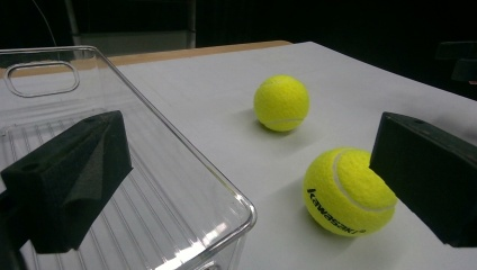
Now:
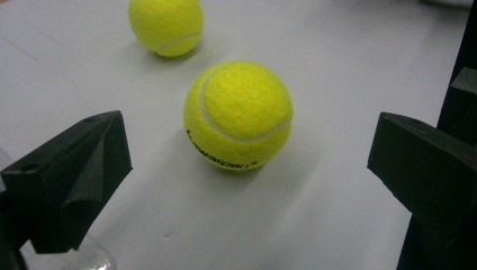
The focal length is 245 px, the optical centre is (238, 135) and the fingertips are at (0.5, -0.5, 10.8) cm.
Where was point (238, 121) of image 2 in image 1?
[365, 192]
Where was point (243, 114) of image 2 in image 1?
[370, 188]
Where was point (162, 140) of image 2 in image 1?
[267, 193]
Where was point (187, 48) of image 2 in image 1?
[289, 128]
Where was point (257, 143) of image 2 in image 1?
[373, 214]
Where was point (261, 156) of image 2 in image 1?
[371, 227]
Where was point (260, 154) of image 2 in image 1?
[372, 224]
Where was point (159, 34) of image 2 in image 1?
[278, 112]
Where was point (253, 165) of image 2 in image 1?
[358, 234]
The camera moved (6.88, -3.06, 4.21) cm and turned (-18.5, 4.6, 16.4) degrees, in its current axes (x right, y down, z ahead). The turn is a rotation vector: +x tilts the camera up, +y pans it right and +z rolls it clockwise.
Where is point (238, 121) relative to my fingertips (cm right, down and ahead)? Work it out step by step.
Same point in image 1: (365, 192)
Lens distortion: small
Corrected for the turn = (365, 192) rotated by (18.5, -4.6, -16.4) degrees = (341, 78)
Parallax in x = 341 − 238 = 103 px
Pixels from centre = 341 − 238 = 103 px
Depth = (focal length × move right − pixels from centre × move ahead) ÷ parallax = (245 × 6.88 − 103 × 4.21) ÷ 103 = (1685.6 − 433.63) ÷ 103 = 1251.97 ÷ 103 = 12.2 cm
Right of the camera = (x − centre x) × depth ÷ focal length = (238 − 238) × 12.2 ÷ 245 = 0.0 cm
Down from the camera = (y − centre y) × depth ÷ focal length = (121 − 135) × 12.2 ÷ 245 = -0.7 cm
Offset = (right, down, depth) − fingertips = (0.0, -0.7, 12.2) − (0.5, -0.5, 10.8) = (-0.5, -0.2, 1.4) cm
Would closing now pinch that exact spot? maybe
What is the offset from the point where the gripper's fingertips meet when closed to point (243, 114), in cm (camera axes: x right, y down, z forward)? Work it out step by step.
Same point in image 1: (370, 188)
Lens distortion: small
Corrected for the turn = (370, 188) rotated by (18.5, -4.6, -16.4) degrees = (345, 73)
Parallax in x = 345 − 243 = 102 px
Pixels from centre = 345 − 238 = 107 px
Depth = (focal length × move right − pixels from centre × move ahead) ÷ parallax = (245 × 6.88 − 107 × 4.21) ÷ 102 = (1685.6 − 450.47) ÷ 102 = 1235.13 ÷ 102 = 12.1 cm
Right of the camera = (x − centre x) × depth ÷ focal length = (243 − 238) × 12.1 ÷ 245 = 0.2 cm
Down from the camera = (y − centre y) × depth ÷ focal length = (114 − 135) × 12.1 ÷ 245 = -1.0 cm
Offset = (right, down, depth) − fingertips = (0.2, -1.0, 12.1) − (0.5, -0.5, 10.8) = (-0.3, -0.5, 1.3) cm
Would closing now pinch that exact spot? no
